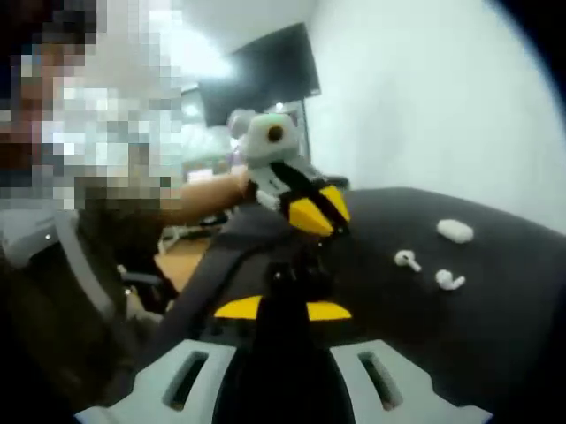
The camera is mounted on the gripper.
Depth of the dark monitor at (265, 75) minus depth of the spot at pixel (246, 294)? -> Approx. 18.6 in
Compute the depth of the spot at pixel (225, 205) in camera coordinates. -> Approx. 12.9 in
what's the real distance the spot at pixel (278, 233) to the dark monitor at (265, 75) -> Approx. 27.3 in
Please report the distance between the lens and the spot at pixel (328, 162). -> Approx. 68.7 in
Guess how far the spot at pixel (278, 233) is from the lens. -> Approx. 12.2 in
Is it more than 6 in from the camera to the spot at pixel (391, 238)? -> Yep
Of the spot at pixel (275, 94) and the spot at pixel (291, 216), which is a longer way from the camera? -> The spot at pixel (275, 94)
